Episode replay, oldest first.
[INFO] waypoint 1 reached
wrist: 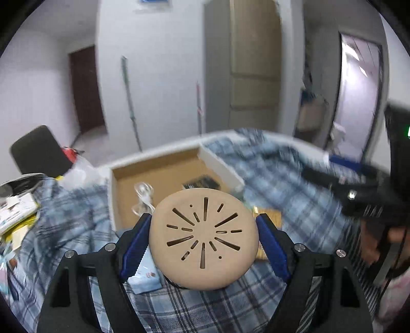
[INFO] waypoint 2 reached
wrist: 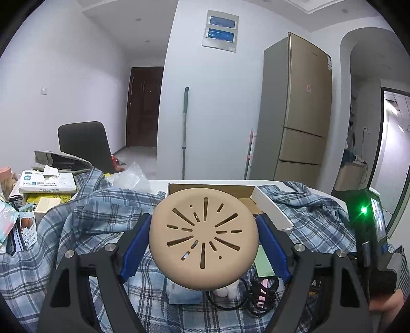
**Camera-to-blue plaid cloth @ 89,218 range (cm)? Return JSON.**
{"value_cm": 20.3}

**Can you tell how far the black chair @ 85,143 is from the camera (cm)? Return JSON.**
{"value_cm": 70.0}

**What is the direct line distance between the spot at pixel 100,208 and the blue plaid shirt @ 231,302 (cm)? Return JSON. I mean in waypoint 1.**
{"value_cm": 27.4}

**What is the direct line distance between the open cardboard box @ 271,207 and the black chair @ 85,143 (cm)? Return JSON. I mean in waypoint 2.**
{"value_cm": 95.1}

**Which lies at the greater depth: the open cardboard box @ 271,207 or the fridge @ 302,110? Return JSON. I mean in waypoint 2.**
{"value": "fridge"}

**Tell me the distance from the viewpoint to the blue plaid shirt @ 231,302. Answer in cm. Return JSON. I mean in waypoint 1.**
{"value_cm": 15.0}

